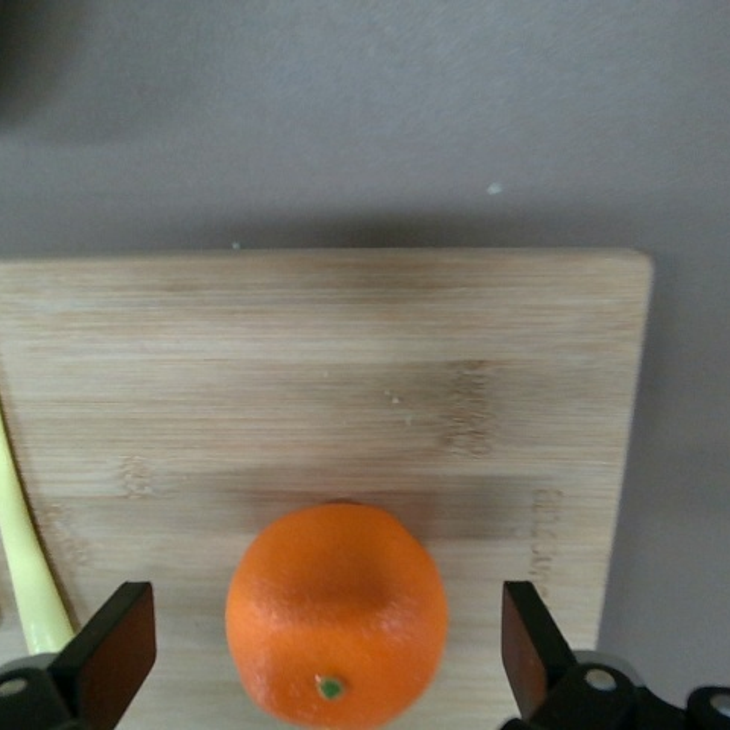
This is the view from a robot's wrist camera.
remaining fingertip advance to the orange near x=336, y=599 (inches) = 0.5
